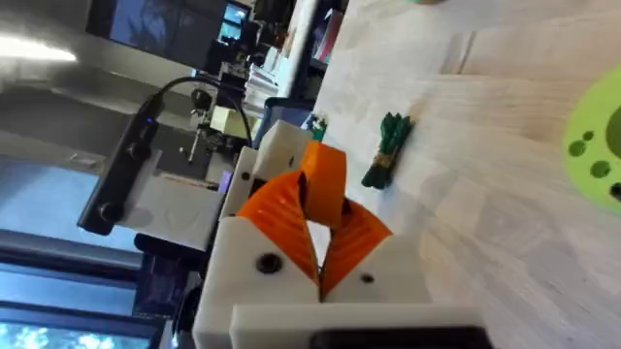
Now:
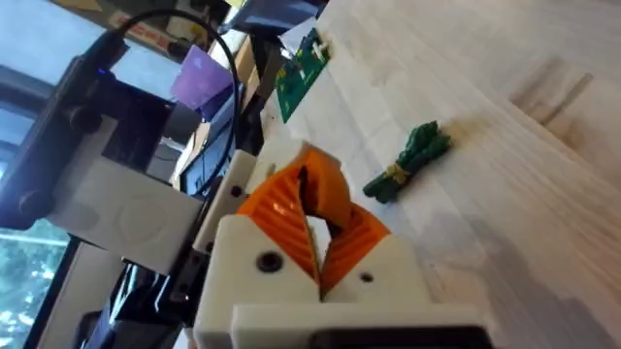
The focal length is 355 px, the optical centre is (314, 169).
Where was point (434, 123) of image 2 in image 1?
[396, 113]
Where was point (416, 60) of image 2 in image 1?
[380, 89]
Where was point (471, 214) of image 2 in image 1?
[436, 155]
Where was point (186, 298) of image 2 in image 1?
hidden
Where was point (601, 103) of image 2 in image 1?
[484, 41]
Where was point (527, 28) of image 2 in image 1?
[436, 30]
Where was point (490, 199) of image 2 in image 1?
[445, 137]
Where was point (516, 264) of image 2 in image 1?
[471, 164]
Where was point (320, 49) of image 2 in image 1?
[318, 123]
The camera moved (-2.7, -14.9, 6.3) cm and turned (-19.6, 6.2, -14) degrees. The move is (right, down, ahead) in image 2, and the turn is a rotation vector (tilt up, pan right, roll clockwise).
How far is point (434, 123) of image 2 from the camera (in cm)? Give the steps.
Same point in image 1: (396, 113)
Lens distortion: small
Corrected for the turn = (396, 113) rotated by (19.6, -6.2, 14) degrees = (391, 0)
Shift in y = 0 - 123 = -123 px
Pixels from centre = 0 - 169 = -169 px
Depth = (focal length · move down - pixels from centre · move ahead) / shift = (355 · (-14.9) - (-169) · 6.3) / (-123) = (-5289.5 - (-1064.7)) / (-123) = -4224.8 / (-123) = 34.3 cm
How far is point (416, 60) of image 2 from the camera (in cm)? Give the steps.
Same point in image 1: (380, 89)
Lens distortion: small
Corrected for the turn = (380, 89) rotated by (19.6, -6.2, 14) degrees = (383, -34)
Shift in y = -34 - 60 = -94 px
Pixels from centre = -34 - 169 = -203 px
Depth = (focal length · move down - pixels from centre · move ahead) / shift = (355 · (-14.9) - (-203) · 6.3) / (-94) = (-5289.5 - (-1278.9)) / (-94) = -4010.6 / (-94) = 42.7 cm
